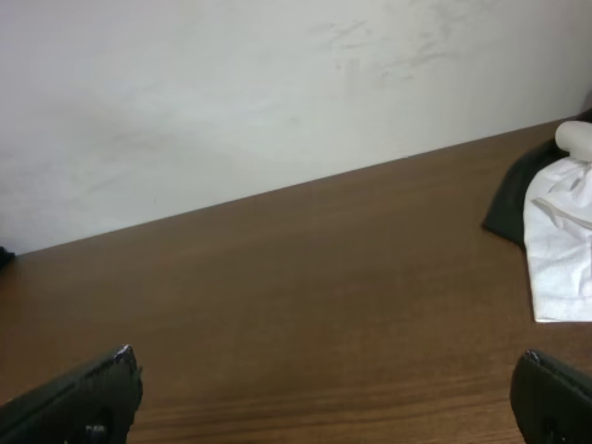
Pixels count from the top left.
The distance from the camera to pixel x=21, y=241 comes out to 0.746m.
The distance from the camera to pixel x=250, y=153 comes out to 0.623m.
The distance from the camera to pixel x=6, y=278 comes out to 0.696m.
The distance from the camera to pixel x=16, y=181 comes out to 0.685m.
The distance from the camera to pixel x=200, y=312 comes out to 0.431m.
The distance from the camera to pixel x=61, y=413 comes out to 0.070m.
Measured from the camera, pixel x=567, y=223 is 0.338m away.
